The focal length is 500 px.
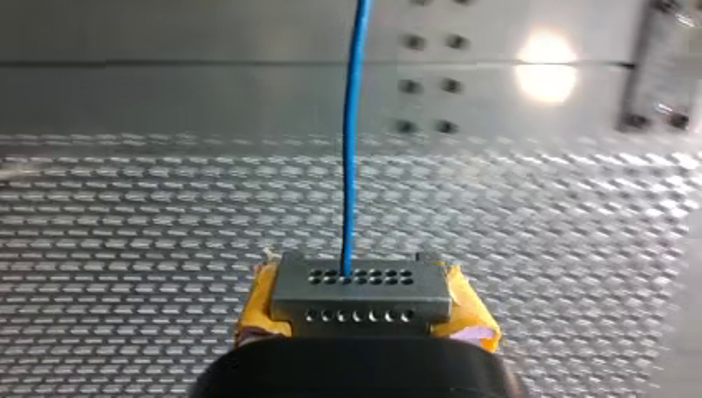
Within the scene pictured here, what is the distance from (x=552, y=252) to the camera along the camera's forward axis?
40.6 centimetres

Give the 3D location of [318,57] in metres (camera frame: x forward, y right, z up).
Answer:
(0.359, -0.025, 0.112)

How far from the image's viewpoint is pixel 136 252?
0.406 metres

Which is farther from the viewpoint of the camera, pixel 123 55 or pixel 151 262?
pixel 151 262

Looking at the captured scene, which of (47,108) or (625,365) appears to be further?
(625,365)

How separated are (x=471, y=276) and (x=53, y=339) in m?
0.360

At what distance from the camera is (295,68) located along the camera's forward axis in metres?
0.361

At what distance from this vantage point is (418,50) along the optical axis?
35.7 cm

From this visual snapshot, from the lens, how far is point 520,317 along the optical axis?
425 mm

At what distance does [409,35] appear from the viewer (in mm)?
354

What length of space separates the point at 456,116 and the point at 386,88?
56mm

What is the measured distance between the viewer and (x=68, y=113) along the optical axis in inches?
14.66

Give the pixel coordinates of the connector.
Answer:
[361,291]

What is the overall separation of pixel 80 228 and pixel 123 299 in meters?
0.068

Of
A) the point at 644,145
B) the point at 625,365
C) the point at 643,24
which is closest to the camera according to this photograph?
the point at 643,24

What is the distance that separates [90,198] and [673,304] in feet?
1.588

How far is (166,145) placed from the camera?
0.379 meters

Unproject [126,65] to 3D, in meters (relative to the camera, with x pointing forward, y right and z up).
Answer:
(0.362, -0.164, 0.106)
